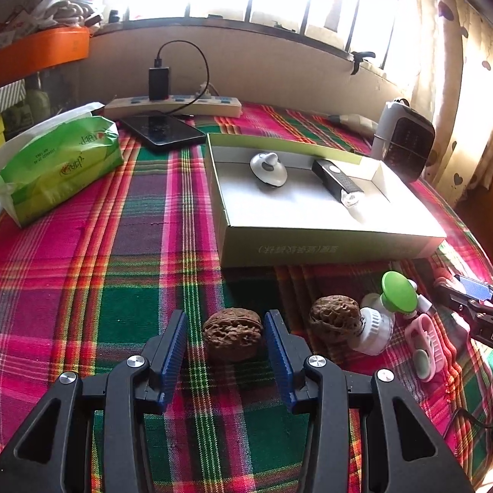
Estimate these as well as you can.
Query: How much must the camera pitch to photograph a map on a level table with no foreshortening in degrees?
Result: 44
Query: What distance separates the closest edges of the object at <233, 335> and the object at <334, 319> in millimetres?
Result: 31
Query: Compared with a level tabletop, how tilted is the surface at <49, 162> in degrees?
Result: 19
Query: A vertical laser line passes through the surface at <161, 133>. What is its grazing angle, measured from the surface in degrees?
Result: 89
